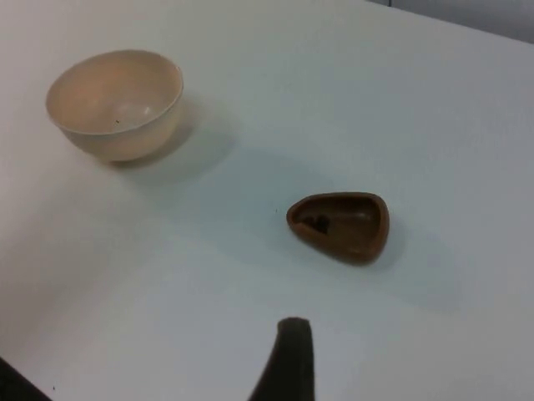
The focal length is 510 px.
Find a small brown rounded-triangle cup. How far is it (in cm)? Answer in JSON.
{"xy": [345, 225], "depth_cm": 48.2}
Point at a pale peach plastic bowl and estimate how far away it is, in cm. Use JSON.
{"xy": [112, 104], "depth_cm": 60.9}
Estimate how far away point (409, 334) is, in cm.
41.3
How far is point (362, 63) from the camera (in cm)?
66.2
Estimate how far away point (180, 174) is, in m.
0.551
